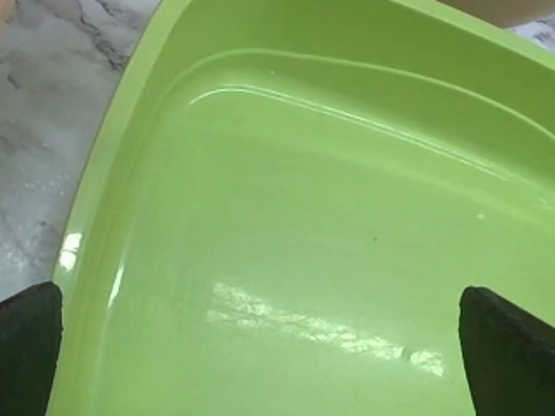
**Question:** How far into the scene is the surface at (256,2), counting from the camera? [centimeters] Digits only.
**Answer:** 27.6

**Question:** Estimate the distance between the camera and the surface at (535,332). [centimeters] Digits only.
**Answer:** 11.1

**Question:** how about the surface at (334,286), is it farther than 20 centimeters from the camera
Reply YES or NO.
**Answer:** YES

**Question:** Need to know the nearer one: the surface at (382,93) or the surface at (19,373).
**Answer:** surface at (19,373)

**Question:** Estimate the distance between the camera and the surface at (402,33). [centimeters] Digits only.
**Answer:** 29.5

